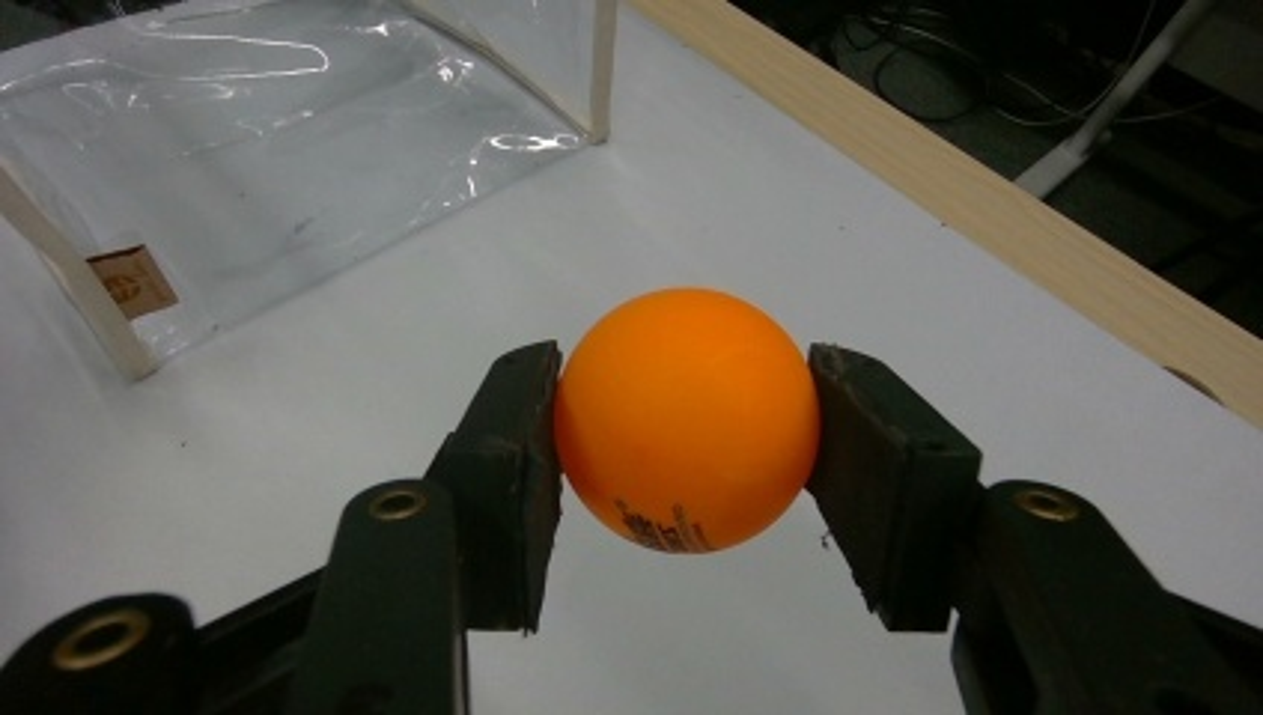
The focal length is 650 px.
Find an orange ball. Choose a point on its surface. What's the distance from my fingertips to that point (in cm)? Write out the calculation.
Where the fingertips would meet: at (681, 394), depth ≈ 11.2 cm
Orange ball: at (686, 418), depth ≈ 7.1 cm
Ahead = object depth - fingertip depth = 7.1 - 11.2 = -4.1 cm
Right of the fingertips ≈ -0.3 cm
Down from the fingertips ≈ 0.0 cm
Distance = √(ahead² + right² + down²) = √((-4.1)² + (-0.3)² + 0.0²) = 4.1 cm
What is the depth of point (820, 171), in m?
0.366
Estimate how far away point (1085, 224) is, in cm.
131.9
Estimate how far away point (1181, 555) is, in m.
0.261
